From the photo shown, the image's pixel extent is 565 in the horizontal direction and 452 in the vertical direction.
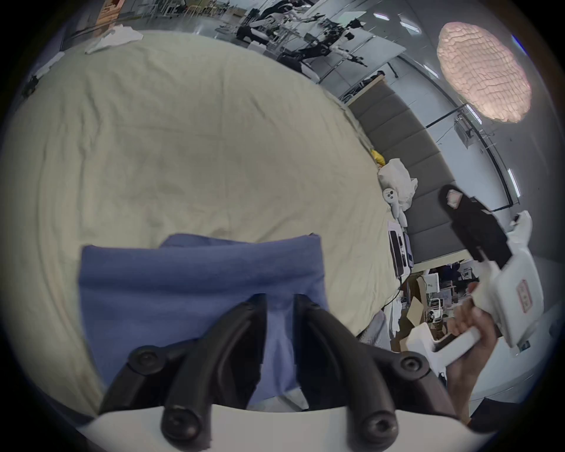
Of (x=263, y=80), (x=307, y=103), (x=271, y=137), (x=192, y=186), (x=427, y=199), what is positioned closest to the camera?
(x=192, y=186)

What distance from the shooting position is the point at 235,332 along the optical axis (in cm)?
6.5

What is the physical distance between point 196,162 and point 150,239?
0.11m

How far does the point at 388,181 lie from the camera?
1.973 feet

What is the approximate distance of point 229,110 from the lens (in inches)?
9.80

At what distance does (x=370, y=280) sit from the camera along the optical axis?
32.7cm

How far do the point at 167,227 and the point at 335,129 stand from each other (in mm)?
606

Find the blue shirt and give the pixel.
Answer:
[199, 281]

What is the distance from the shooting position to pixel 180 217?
0.15 m

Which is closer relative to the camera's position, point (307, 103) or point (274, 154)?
point (274, 154)

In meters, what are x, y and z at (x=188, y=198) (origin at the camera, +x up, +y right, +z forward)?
(0.031, -0.104, 0.164)

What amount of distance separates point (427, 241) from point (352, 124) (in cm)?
68.8

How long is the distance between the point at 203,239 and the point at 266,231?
80 mm

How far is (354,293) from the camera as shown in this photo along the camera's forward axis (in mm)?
278

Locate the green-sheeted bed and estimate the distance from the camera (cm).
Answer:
(184, 138), 18.0 cm

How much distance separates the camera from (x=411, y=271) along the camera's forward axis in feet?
1.86

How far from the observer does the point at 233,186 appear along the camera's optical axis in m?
0.20

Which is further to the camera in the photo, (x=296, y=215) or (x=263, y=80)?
(x=263, y=80)

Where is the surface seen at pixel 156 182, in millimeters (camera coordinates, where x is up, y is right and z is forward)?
(48, -138, 145)
